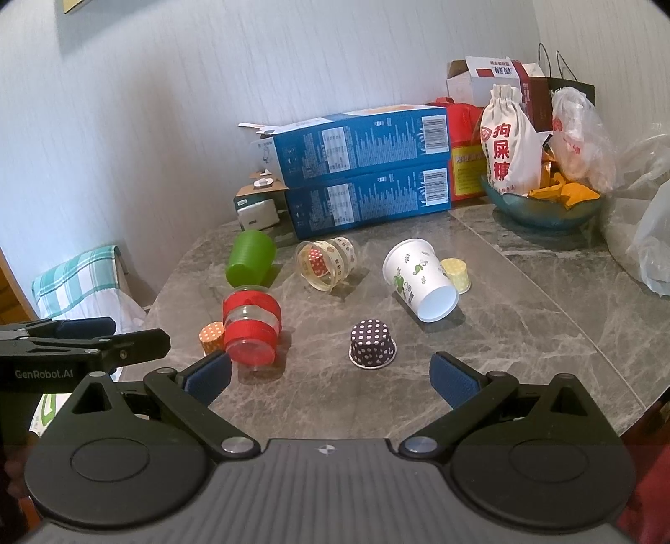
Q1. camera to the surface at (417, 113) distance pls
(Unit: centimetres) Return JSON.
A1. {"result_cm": 47.2}

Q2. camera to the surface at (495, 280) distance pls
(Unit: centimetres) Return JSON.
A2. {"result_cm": 36.8}

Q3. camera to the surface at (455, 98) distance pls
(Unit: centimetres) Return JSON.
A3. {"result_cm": 66.3}

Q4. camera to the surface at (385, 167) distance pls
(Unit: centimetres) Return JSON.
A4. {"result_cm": 52.0}

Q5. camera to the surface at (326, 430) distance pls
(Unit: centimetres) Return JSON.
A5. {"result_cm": 25.0}

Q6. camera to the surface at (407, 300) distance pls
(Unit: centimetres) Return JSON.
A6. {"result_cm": 33.0}

